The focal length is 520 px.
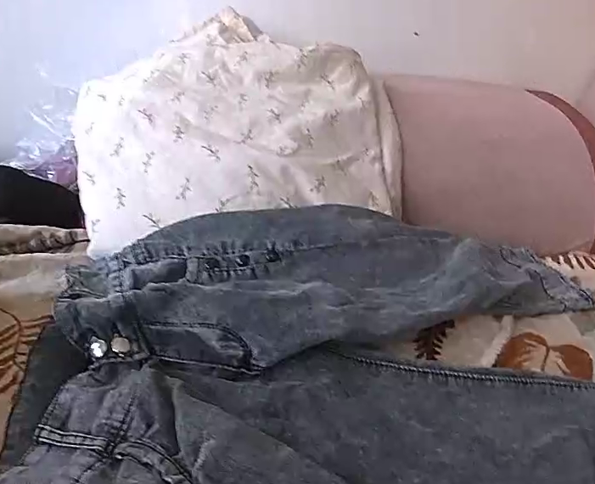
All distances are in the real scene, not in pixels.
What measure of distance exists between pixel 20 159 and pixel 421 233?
23.58 inches

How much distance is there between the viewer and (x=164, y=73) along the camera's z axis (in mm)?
633

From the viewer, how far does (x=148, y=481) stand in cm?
28.3

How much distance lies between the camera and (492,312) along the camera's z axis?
20.82 inches

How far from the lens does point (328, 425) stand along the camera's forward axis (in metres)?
0.37

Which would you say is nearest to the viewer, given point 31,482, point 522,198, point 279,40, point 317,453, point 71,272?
point 31,482

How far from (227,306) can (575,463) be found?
31.1cm

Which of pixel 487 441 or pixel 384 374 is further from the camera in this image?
pixel 384 374

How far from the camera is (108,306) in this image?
0.41m

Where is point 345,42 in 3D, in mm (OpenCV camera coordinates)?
(100, -352, 880)

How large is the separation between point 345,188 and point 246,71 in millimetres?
199

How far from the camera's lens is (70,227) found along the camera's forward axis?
0.64 m

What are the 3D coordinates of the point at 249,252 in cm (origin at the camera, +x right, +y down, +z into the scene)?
(-4.9, 1.1, 54.3)

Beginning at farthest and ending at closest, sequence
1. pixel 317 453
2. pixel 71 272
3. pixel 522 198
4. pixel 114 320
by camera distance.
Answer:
pixel 522 198 > pixel 71 272 > pixel 114 320 > pixel 317 453

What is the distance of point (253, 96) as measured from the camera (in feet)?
2.06

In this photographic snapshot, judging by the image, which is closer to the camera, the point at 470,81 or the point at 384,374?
the point at 384,374

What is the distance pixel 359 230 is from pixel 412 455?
265 millimetres

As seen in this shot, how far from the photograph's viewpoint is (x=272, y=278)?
0.54 meters

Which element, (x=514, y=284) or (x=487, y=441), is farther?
(x=514, y=284)

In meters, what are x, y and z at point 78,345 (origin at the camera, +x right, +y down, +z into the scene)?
(-0.184, 0.085, 0.405)

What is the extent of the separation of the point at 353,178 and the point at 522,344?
262 millimetres

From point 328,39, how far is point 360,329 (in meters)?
0.62

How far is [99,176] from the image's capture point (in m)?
0.58
